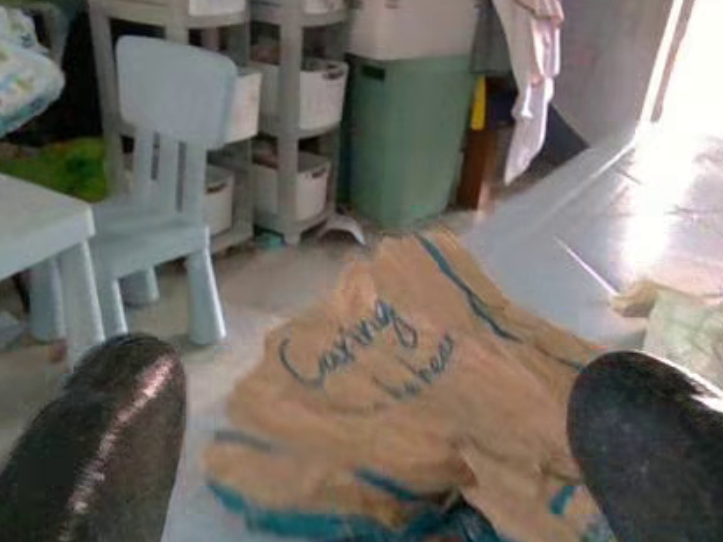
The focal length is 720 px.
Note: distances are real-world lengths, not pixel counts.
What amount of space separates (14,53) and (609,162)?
1.30m

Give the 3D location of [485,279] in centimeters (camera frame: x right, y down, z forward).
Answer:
(4.1, 0.3, 23.7)

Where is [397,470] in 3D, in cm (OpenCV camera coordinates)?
(0.9, 5.0, 17.4)

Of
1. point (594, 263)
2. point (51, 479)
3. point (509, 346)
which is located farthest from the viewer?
point (594, 263)

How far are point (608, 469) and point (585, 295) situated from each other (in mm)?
274

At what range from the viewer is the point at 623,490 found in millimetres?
89

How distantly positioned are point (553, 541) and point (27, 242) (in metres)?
0.95

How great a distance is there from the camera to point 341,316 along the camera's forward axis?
0.22 metres

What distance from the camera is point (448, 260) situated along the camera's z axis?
0.25 metres

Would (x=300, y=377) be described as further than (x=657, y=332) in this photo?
No

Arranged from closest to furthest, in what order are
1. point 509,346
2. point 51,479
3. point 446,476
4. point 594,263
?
point 51,479
point 446,476
point 509,346
point 594,263

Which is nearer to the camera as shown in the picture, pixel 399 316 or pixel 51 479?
pixel 51 479

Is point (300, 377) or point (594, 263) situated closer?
point (300, 377)

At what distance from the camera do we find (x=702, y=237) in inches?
18.14

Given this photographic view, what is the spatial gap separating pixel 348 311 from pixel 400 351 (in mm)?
25

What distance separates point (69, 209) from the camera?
1.04m

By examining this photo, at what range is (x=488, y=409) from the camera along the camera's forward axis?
7.27 inches

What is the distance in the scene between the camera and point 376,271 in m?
0.24

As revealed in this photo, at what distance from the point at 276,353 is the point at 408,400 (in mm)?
45

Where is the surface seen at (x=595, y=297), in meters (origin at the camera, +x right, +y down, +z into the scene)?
(0.115, 0.013, 0.355)

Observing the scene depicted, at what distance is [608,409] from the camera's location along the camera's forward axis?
3.73 inches

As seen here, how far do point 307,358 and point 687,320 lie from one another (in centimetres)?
17.5

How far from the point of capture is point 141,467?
7.7 centimetres
